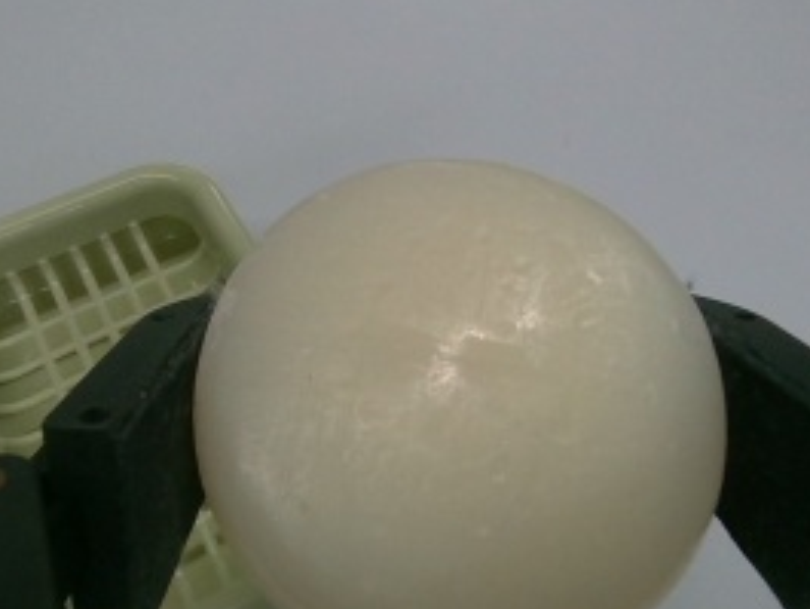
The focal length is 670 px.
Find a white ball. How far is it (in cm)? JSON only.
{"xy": [463, 429], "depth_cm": 6.8}
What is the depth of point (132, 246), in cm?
19.0
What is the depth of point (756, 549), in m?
0.078
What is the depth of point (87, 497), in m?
0.067
